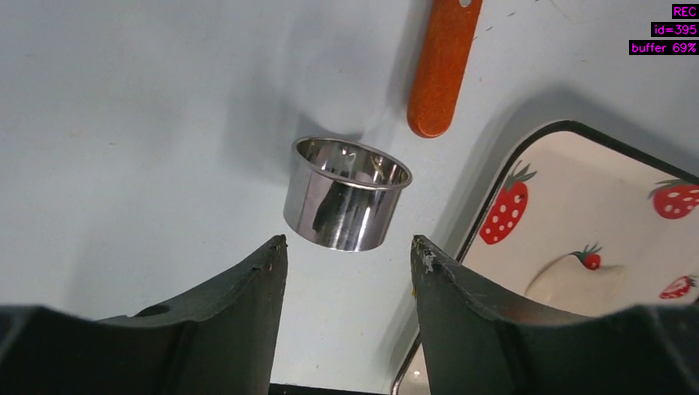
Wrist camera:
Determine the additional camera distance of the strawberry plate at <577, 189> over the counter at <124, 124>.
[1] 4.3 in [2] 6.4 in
1
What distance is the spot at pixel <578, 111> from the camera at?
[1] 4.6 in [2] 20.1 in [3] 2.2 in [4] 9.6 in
4
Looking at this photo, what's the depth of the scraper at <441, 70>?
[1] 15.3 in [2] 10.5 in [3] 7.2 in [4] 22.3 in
3
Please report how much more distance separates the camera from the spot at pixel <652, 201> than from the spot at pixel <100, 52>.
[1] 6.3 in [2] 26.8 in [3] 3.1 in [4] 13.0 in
1
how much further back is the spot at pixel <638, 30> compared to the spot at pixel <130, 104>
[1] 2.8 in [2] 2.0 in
1
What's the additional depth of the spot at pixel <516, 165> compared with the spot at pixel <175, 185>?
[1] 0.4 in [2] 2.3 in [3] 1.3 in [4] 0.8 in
2
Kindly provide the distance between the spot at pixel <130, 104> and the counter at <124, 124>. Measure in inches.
0.4 in
